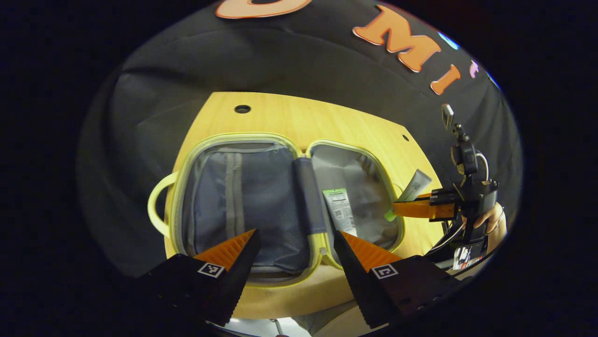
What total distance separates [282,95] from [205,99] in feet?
1.129

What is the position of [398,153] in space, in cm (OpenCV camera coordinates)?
(47.1, -9.7, 58.7)

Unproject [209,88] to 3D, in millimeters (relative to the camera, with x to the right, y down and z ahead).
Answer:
(-353, -371, 426)

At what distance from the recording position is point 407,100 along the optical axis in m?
0.554

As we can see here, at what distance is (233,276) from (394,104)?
901 millimetres

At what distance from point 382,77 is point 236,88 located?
0.604 m

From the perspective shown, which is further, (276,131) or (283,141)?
(276,131)

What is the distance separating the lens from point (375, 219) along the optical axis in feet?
1.011

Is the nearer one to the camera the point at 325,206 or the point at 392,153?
the point at 325,206

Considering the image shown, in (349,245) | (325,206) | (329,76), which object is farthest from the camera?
(329,76)

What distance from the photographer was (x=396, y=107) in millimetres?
620

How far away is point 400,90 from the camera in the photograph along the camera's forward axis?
0.491 m

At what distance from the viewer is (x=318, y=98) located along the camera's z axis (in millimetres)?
581

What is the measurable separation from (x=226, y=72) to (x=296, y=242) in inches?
24.33

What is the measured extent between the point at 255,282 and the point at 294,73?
655mm

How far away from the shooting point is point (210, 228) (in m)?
0.199

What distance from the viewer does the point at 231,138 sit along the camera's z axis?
28.9 cm

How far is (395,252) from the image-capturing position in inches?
11.89

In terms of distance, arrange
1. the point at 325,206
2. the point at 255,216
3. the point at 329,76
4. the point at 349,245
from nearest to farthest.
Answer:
the point at 349,245
the point at 255,216
the point at 325,206
the point at 329,76

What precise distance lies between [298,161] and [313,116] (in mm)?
348

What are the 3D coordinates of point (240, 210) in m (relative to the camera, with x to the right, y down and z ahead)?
(-0.099, 0.076, 0.235)

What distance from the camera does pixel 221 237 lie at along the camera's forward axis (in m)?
0.195

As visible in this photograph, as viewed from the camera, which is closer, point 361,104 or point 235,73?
point 235,73
